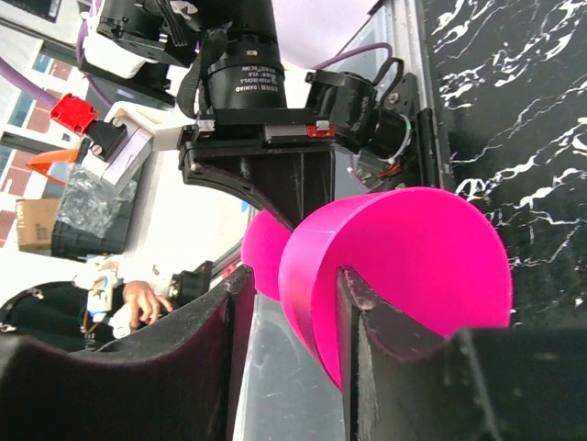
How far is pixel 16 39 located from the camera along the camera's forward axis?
267.4 centimetres

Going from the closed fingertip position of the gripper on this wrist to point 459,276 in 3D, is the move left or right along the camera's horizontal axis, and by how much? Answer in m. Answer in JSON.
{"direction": "right", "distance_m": 0.068}

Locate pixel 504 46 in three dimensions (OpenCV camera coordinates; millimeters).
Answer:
(225, -185, 410)

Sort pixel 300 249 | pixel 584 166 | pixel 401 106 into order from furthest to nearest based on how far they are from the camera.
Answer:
pixel 401 106, pixel 584 166, pixel 300 249

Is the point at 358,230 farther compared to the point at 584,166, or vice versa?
the point at 584,166

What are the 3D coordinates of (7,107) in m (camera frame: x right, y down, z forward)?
(-1.740, -0.685, 2.499)

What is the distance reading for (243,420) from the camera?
2.487 ft

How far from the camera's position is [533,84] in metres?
0.368

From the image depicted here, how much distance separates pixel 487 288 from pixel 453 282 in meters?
0.013

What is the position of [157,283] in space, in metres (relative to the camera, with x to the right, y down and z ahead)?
(-0.361, 0.168, 1.076)

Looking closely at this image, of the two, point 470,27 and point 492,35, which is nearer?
point 492,35

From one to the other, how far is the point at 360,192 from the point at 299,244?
1.389 feet

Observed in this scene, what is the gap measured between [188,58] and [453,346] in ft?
1.050

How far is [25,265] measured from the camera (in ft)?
6.809

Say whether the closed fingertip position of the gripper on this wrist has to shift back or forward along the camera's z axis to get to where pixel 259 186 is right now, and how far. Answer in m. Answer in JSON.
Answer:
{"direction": "forward", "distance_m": 0.121}

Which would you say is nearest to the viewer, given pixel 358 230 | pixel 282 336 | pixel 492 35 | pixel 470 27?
pixel 358 230

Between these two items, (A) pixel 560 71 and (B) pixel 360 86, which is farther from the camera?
(B) pixel 360 86

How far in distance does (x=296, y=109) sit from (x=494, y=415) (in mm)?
249

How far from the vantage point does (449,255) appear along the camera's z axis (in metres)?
0.159

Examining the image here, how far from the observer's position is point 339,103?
1.453 ft

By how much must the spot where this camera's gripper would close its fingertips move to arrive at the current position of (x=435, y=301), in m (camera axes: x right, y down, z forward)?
(0.058, 0.014, 0.010)

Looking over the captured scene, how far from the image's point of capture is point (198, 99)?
28.6 centimetres

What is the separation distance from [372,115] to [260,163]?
9.61 inches

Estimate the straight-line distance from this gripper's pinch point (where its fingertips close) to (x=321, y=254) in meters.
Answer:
0.013

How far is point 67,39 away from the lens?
2840 mm

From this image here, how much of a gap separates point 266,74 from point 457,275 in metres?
0.184

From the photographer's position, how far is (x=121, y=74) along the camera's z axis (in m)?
0.479
